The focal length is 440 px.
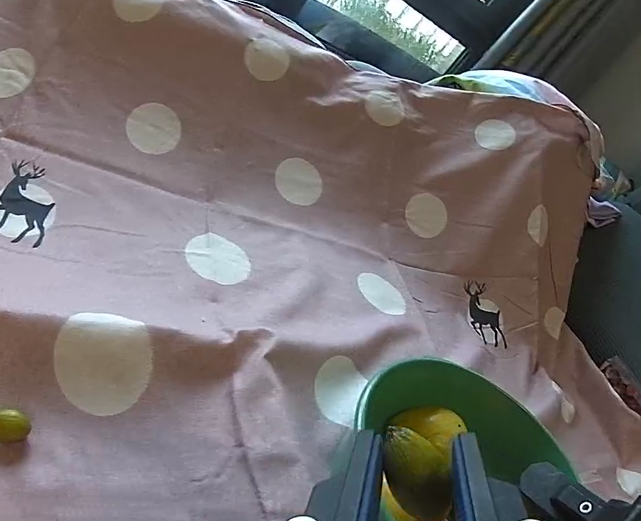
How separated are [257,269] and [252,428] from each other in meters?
0.198

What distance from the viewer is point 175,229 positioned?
0.412 metres

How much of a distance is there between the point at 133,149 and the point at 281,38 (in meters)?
0.278

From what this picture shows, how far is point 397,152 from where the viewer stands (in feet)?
2.089

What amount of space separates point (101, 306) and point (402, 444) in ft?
0.842

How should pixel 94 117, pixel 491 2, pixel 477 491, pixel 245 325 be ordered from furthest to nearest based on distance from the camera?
pixel 491 2 > pixel 94 117 > pixel 245 325 > pixel 477 491

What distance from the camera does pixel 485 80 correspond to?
74.6cm

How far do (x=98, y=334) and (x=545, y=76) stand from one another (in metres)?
1.350

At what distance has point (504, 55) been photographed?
112.8cm

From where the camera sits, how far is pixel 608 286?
0.704m

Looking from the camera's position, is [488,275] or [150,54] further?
[488,275]

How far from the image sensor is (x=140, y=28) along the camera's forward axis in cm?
45.6

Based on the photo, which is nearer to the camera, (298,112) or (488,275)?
(298,112)

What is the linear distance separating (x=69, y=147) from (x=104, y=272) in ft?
0.545

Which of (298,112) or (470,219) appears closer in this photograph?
(298,112)

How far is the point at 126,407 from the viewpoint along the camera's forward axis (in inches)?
9.55

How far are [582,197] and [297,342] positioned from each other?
1.982ft

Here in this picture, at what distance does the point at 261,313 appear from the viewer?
376 mm

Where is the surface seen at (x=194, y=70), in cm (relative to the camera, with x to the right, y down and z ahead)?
(-16.5, -23.8, 49.9)

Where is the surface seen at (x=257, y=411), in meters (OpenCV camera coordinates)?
(-0.042, 0.093, 0.264)

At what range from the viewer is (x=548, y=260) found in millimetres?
656

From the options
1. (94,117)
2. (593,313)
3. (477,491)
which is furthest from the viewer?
(593,313)

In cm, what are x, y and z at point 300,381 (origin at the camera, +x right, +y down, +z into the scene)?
(-1.6, 8.7, 31.3)
